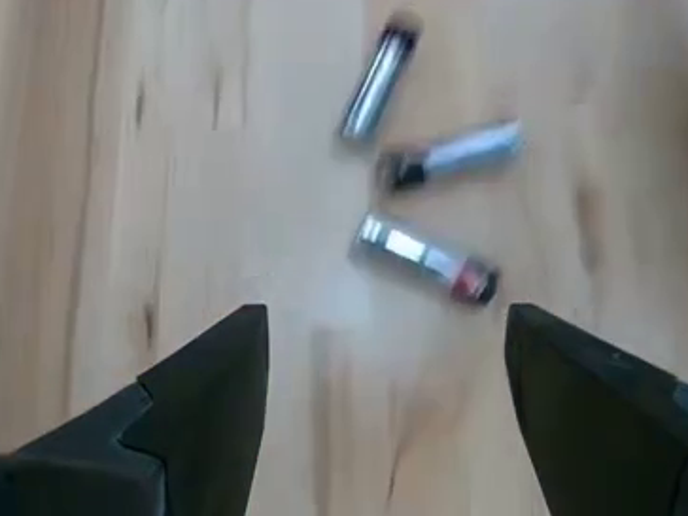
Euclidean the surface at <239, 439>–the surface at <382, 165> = 144 millimeters
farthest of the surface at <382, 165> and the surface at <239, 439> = the surface at <382, 165>
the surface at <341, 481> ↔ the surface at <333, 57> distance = 146 millimeters
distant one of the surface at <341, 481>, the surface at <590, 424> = the surface at <341, 481>
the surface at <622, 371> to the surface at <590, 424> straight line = 8 millimeters
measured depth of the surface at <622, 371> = 78 millimeters
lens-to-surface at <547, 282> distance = 216 millimeters
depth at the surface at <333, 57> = 222 millimeters
